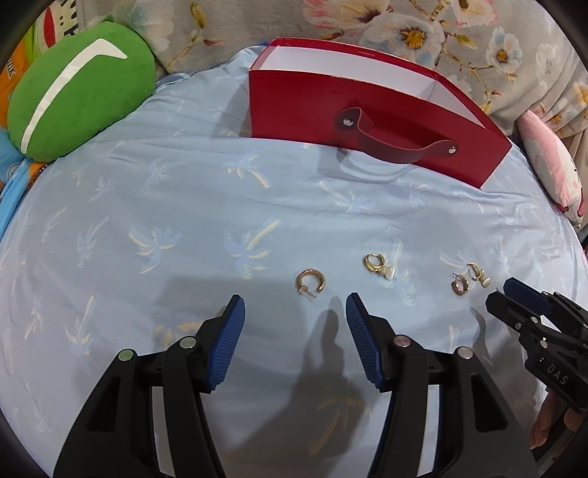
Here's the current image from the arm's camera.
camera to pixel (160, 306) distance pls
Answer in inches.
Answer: 4.9
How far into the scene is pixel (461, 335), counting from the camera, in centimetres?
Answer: 12.4
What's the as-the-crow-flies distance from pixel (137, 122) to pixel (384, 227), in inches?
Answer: 15.2
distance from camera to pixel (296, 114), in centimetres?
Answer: 19.3
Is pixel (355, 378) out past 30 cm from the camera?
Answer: no
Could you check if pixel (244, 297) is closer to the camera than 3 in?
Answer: no
